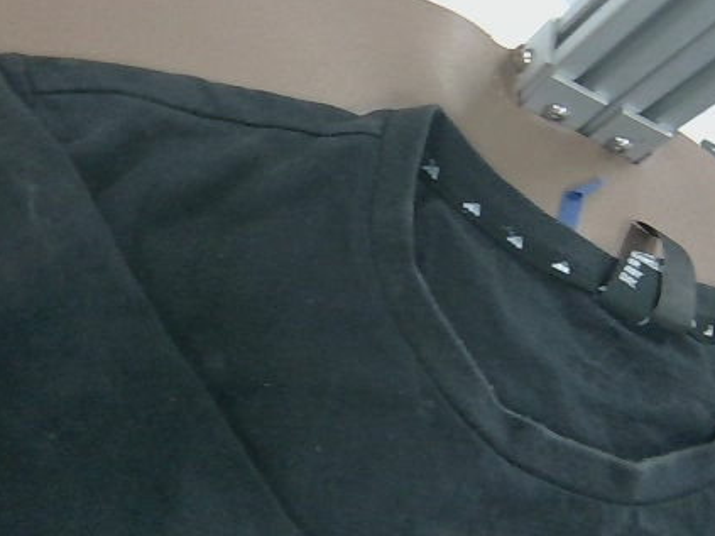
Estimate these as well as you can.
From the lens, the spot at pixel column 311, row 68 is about 289 millimetres away.
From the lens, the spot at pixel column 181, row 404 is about 219 millimetres away.
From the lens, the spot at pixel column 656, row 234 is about 325 millimetres away.
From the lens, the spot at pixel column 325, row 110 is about 281 millimetres away.
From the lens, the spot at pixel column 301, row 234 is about 258 millimetres away.
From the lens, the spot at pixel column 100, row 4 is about 261 millimetres away.
